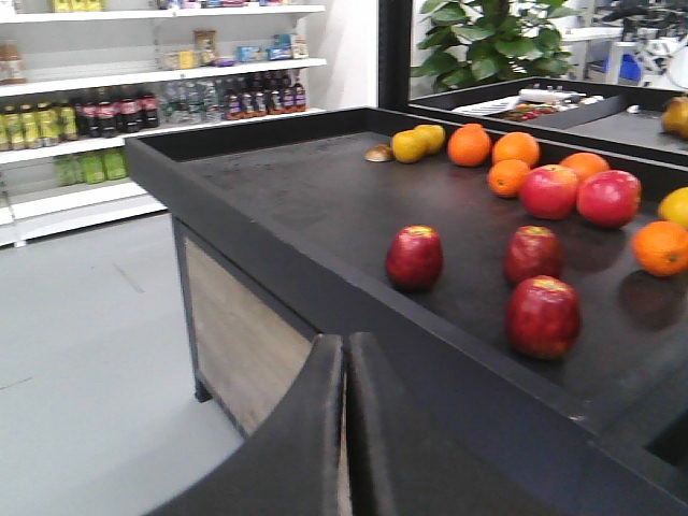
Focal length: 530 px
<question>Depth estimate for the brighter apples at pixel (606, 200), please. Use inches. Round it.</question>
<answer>33 in</answer>
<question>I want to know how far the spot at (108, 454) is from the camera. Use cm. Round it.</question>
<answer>135 cm</answer>
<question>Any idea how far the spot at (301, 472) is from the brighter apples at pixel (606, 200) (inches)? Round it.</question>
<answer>35 in</answer>
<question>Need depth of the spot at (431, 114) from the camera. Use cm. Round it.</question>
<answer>153 cm</answer>
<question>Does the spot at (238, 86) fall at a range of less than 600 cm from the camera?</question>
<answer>Yes</answer>
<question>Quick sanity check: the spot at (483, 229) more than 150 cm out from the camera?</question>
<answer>No</answer>
